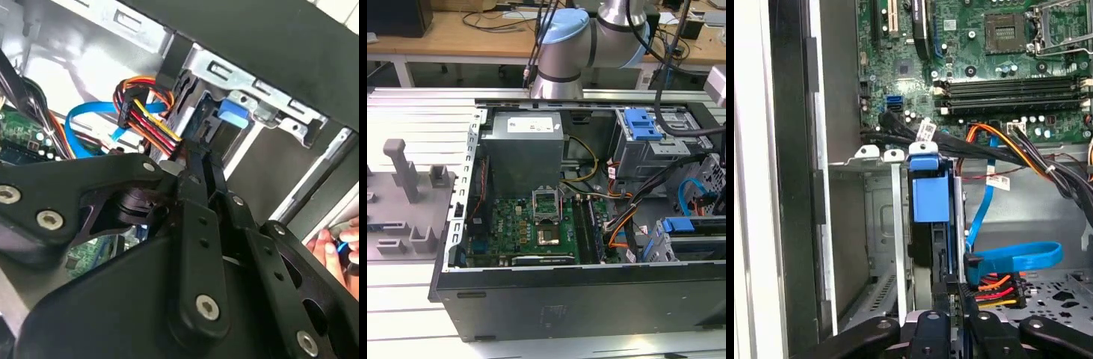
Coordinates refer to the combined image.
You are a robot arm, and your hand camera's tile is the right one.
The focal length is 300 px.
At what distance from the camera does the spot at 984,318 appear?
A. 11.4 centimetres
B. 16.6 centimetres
A
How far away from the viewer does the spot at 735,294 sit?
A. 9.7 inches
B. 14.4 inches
B
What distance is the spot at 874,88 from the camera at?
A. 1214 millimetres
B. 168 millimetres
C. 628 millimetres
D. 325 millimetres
D
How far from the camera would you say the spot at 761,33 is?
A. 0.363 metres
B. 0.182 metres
A
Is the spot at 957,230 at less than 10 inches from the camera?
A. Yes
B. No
A
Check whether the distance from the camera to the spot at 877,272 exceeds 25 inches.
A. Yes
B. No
B
